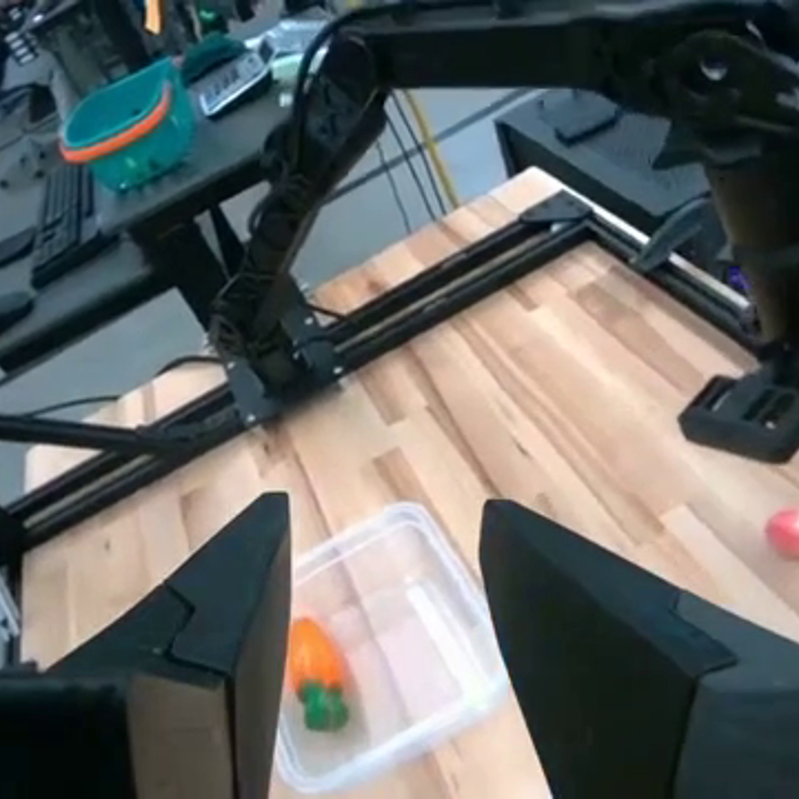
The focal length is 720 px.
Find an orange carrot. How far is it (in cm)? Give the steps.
Position in the image: (316, 658)
Endpoints: (306, 617), (325, 730)
Span in the image = √((325 - 306)² + (730 - 617)²) = 115 px
True span ≈ 8.7 cm
Depth = focal length × true span / span in the image = 720 × 8.7 / 115 = 54.5 cm
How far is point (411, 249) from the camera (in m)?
0.909
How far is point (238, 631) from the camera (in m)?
0.065
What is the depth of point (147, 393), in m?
0.933
